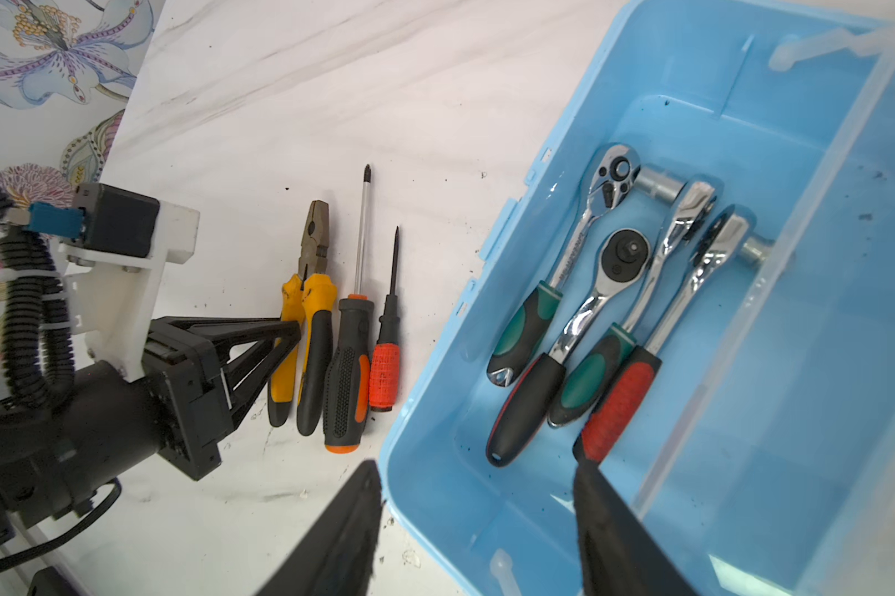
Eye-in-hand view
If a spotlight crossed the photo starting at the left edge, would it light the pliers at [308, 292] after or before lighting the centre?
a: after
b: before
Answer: b: before
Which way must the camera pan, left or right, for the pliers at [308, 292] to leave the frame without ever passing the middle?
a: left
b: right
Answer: b: right
